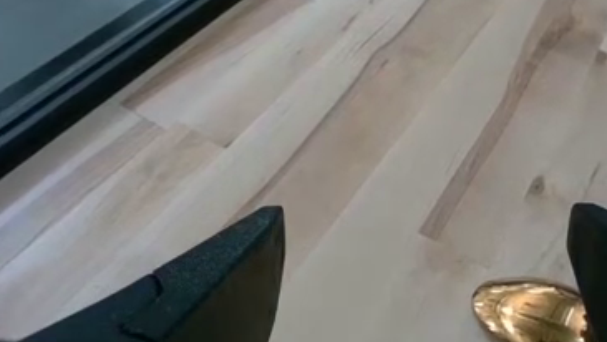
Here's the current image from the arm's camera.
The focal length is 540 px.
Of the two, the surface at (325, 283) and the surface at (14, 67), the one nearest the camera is the surface at (325, 283).
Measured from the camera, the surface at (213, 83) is 392 mm away.
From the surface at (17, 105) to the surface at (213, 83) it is 125 mm.
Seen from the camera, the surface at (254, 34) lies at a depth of 424 mm.
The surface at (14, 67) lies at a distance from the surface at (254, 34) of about 1727 mm.
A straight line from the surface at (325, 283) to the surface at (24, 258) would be 165 mm long.
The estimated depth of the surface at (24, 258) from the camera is 318 mm.
